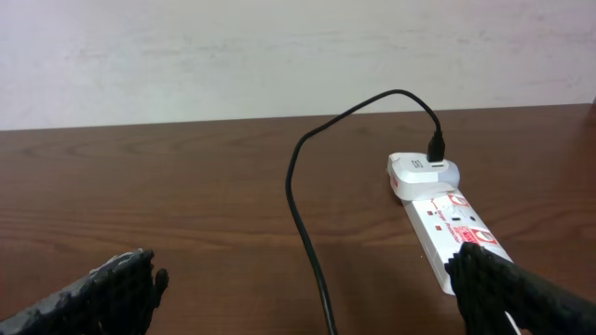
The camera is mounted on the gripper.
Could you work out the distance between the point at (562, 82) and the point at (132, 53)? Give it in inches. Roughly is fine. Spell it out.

thirty-two inches

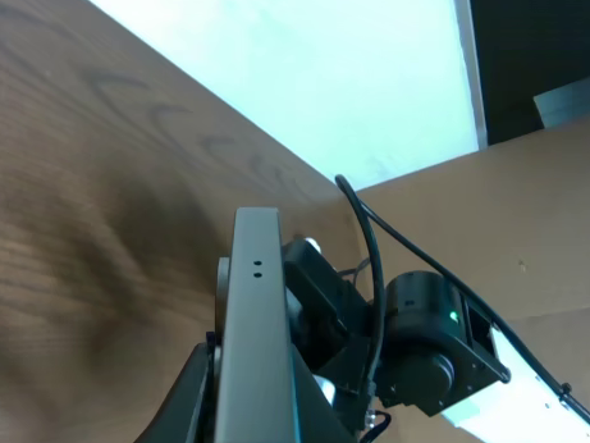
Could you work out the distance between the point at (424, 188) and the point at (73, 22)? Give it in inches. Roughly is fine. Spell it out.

thirty-six inches

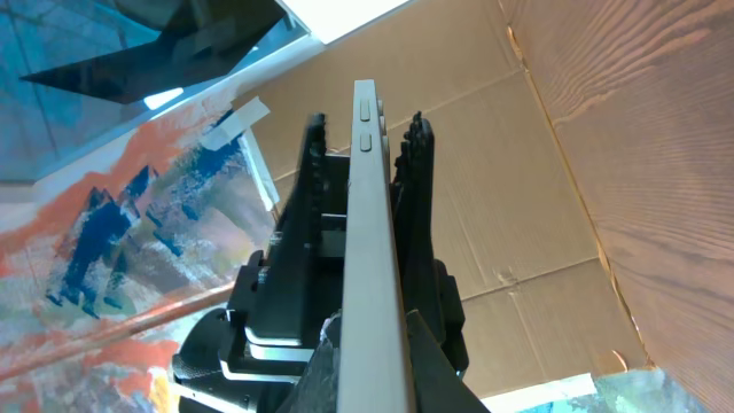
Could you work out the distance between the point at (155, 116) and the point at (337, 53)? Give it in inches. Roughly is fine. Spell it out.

nineteen inches

